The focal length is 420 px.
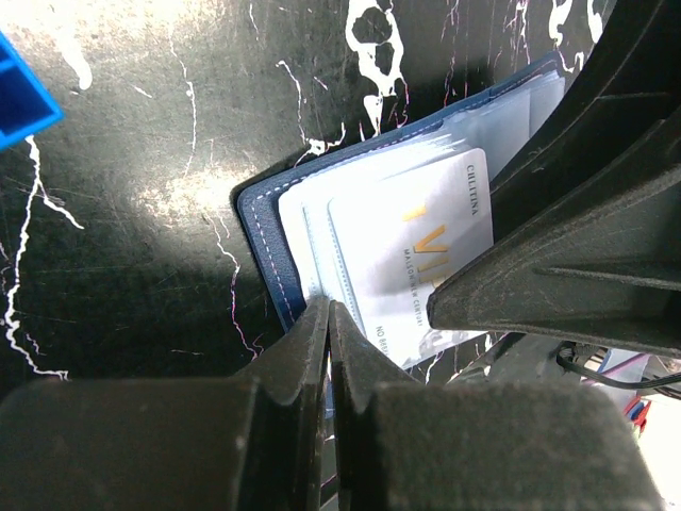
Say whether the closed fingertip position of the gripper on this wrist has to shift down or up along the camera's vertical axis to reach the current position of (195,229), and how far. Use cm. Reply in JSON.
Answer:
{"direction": "up", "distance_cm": 2.6}

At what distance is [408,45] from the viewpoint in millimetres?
147

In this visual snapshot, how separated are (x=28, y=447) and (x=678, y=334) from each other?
0.530 feet

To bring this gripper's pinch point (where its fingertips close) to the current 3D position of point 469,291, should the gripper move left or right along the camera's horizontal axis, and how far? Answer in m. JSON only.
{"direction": "right", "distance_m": 0.044}

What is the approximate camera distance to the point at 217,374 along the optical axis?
0.444 ft

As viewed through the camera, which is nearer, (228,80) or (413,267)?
(228,80)

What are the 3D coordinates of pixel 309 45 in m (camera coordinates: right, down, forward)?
(-0.007, -0.063, 0.123)

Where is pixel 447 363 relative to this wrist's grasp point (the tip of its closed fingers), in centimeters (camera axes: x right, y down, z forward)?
(6.6, 4.0, 8.2)

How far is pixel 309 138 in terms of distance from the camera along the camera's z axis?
13.2 centimetres

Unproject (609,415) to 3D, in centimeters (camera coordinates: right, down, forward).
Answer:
(2.2, 1.2, 3.2)

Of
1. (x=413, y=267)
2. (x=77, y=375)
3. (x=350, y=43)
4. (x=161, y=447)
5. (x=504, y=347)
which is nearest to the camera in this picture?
(x=161, y=447)

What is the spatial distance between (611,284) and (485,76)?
10.4 cm

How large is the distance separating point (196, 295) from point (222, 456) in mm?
98

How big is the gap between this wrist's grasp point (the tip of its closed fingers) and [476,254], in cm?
5.8

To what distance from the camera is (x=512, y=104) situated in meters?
0.16

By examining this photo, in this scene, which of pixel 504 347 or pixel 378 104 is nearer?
pixel 378 104

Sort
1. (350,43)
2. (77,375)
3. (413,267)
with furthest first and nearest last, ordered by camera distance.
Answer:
(413,267) → (350,43) → (77,375)

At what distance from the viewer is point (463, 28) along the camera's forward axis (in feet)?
0.53

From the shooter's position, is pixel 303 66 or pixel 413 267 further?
pixel 413 267

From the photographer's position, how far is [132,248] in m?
0.11

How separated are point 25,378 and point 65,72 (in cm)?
7.2

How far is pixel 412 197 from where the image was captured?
14.0 centimetres

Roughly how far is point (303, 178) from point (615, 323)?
0.11 m

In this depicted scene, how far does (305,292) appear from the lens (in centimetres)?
14.3

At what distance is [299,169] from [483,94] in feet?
0.26

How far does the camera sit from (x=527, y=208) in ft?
0.48

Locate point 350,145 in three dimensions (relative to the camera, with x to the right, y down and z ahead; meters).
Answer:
(0.006, -0.039, 0.144)
